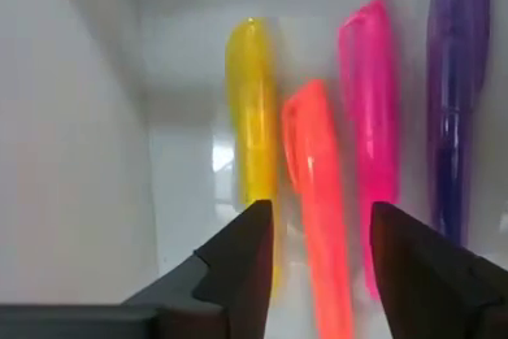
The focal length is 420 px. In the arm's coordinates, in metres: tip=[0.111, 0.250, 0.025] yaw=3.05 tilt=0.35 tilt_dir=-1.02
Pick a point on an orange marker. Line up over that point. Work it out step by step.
Orange marker: at (311, 151)
Spot straight below the gripper: (337, 209)
Offset right in the picture: about -0.007 m
Offset up in the picture: about 0.018 m
Picture right, in the arm's axes = (cos(yaw), sin(yaw)) = (cos(3.05), sin(3.05)) = (-0.996, 0.091)
Picture up, in the arm's axes = (-sin(yaw), cos(yaw)) = (-0.091, -0.996)
Move = offset right * picture right + offset up * picture up = -0.007 * (-0.996, 0.091) + 0.018 * (-0.091, -0.996) = (0.005, -0.019) m
Target = tip + move = (0.111, 0.250) + (0.005, -0.019) = (0.116, 0.231) m
Length of the move = sqrt(0.005^2 + (-0.019)^2) = 0.01965 m
Lined up already (within 0.02 m)? 0.01965 < 0.02, so yes
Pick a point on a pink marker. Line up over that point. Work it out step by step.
Pink marker: at (367, 35)
Spot straight below the gripper: (337, 209)
Offset right in the picture: about 0.009 m
Offset up in the picture: about 0.051 m
Picture right, in the arm's axes = (cos(yaw), sin(yaw)) = (cos(3.05), sin(3.05)) = (-0.996, 0.091)
Picture up, in the arm's axes = (-sin(yaw), cos(yaw)) = (-0.091, -0.996)
Move = offset right * picture right + offset up * picture up = 0.009 * (-0.996, 0.091) + 0.051 * (-0.091, -0.996) = (-0.014, -0.050) m
Target = tip + move = (0.111, 0.250) + (-0.014, -0.050) = (0.097, 0.200) m
Length of the move = sqrt((-0.014)^2 + (-0.050)^2) = 0.052 m
Lined up already (within 0.02 m)? 0.052 >= 0.02, so no
